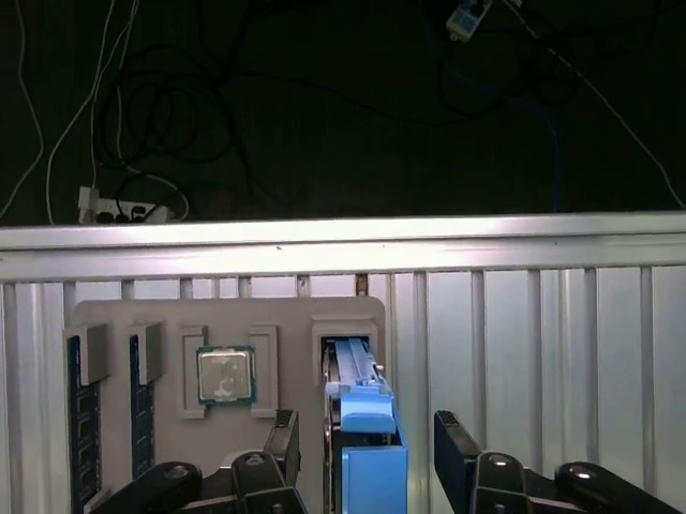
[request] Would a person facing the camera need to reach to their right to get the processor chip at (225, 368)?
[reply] yes
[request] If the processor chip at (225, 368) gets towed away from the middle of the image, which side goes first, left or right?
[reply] left
